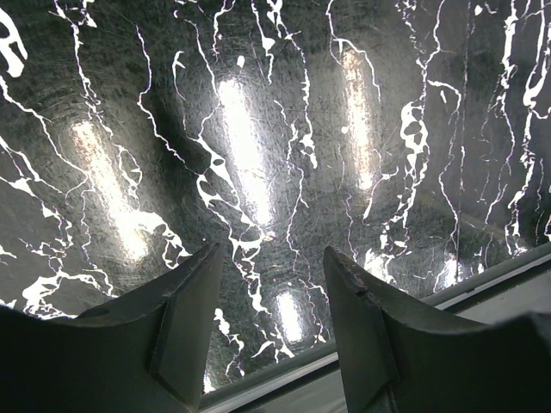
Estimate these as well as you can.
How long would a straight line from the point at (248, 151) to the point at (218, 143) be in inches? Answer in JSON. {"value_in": 0.8}
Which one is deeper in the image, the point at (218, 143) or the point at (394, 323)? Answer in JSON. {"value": "point at (218, 143)"}
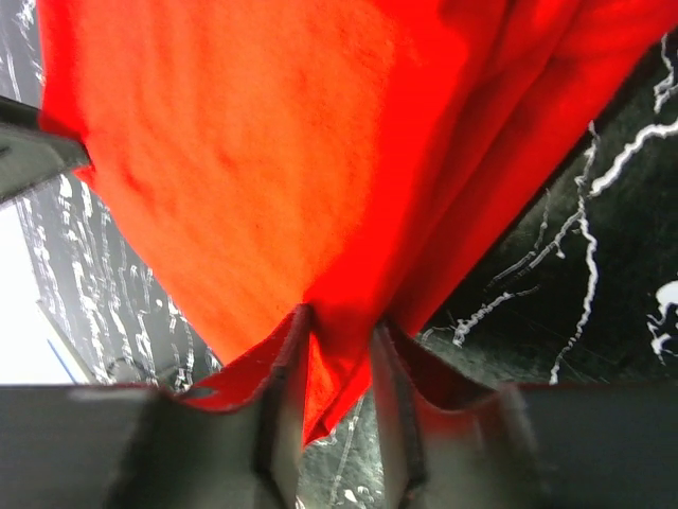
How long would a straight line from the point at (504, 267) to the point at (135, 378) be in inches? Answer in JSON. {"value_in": 15.9}
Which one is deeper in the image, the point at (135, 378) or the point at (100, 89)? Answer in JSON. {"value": "point at (135, 378)"}
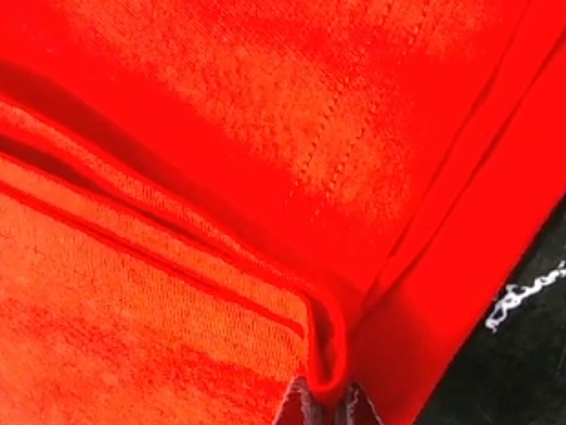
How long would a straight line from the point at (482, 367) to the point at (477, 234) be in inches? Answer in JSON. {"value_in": 1.1}
